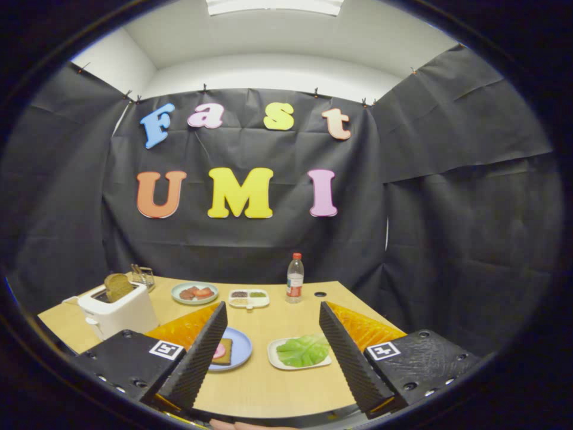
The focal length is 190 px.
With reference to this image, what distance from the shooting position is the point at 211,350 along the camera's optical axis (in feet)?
0.27

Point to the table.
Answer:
[264, 387]

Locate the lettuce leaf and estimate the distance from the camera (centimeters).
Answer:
[304,351], 34.1 centimeters

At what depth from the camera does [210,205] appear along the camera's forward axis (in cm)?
98.8

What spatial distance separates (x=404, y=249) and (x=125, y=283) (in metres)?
1.21

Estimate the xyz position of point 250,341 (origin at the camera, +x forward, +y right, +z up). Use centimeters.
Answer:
(37.7, -8.9, -36.5)

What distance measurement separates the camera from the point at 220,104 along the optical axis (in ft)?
3.32

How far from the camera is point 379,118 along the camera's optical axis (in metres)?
1.03

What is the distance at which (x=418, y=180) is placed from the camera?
823 millimetres

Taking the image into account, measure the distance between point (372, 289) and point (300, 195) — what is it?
814mm

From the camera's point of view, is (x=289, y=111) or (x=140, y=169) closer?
(x=140, y=169)

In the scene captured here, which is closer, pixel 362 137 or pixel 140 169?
pixel 140 169

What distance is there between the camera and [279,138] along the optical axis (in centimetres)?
107.1

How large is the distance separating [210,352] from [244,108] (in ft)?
4.29

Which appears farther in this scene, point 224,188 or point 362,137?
point 362,137

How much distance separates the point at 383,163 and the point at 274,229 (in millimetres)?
824

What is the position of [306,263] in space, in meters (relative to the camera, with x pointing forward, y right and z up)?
(1.068, 0.116, -0.315)

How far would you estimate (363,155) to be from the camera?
3.602 ft

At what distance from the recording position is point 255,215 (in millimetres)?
1033
